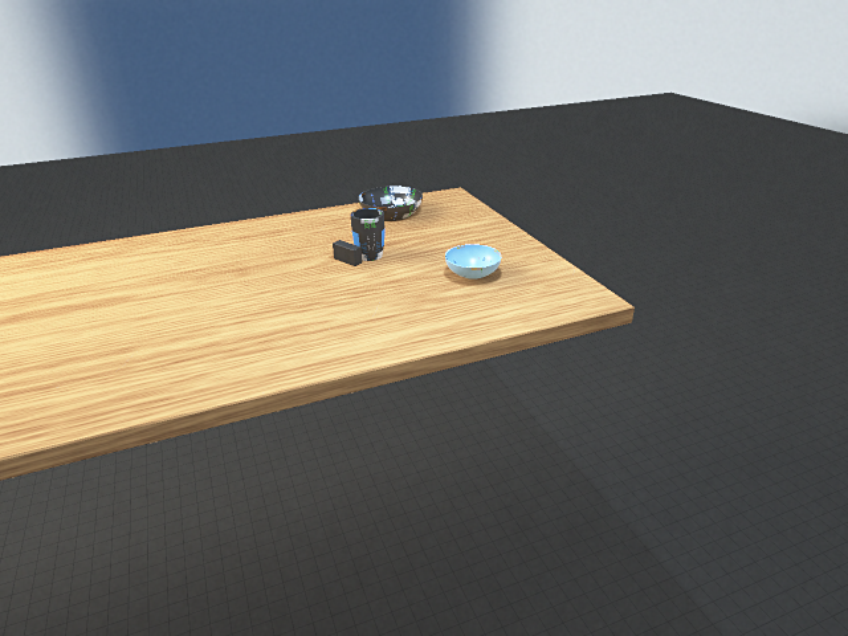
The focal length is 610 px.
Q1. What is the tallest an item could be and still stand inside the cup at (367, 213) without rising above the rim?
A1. 75 millimetres

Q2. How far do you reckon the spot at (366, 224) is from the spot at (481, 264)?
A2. 206 millimetres

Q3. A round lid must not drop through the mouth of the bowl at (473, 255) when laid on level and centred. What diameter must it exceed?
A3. 89 millimetres

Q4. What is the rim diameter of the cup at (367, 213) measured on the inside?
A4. 49 millimetres

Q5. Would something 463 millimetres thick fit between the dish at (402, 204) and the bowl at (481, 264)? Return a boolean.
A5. false

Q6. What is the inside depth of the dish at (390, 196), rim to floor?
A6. 32 millimetres

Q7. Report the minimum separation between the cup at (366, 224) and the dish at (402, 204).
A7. 119 millimetres

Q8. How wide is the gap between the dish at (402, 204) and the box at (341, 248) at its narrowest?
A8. 156 millimetres

